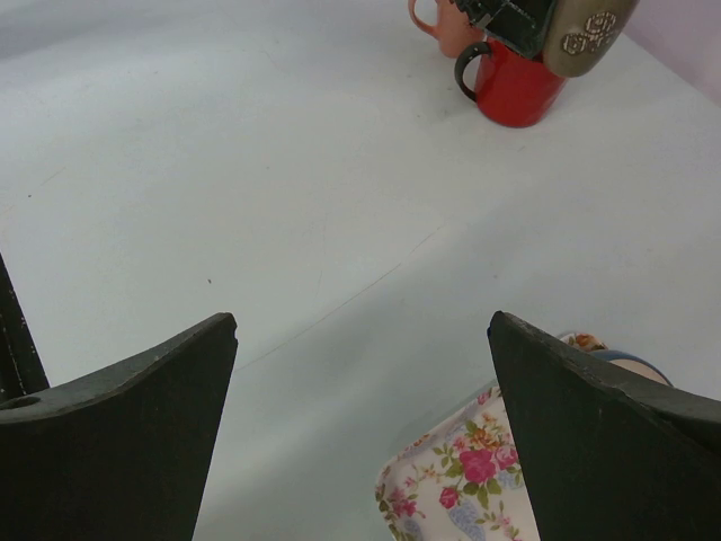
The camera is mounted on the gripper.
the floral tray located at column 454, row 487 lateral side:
Right.
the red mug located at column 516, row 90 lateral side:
Right.
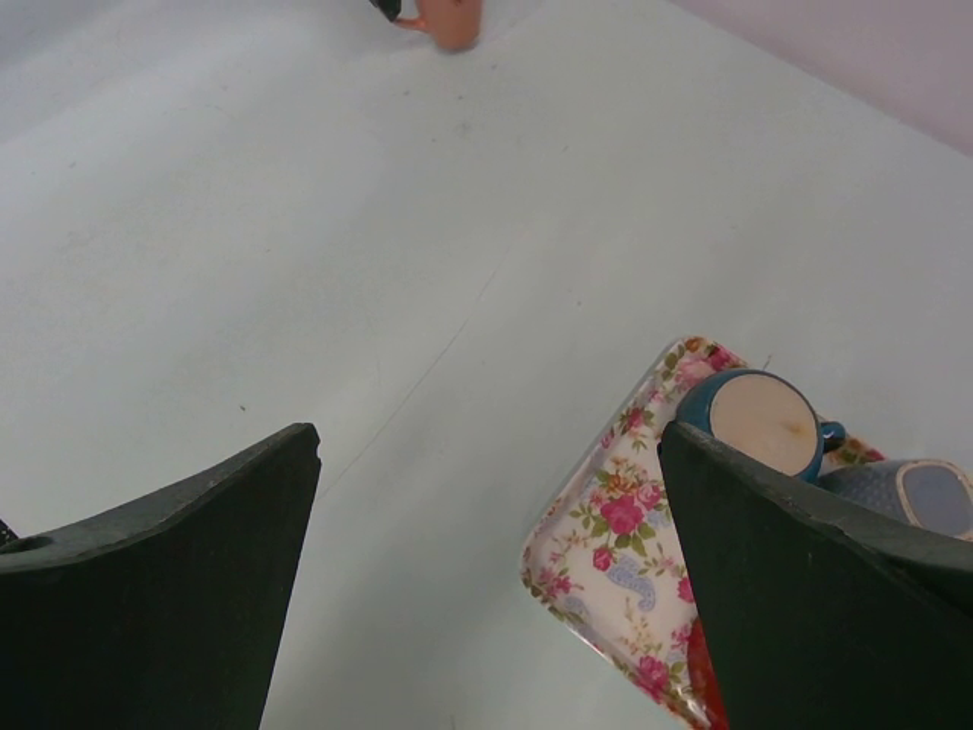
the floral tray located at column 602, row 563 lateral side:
Right.
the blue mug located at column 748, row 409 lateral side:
Right.
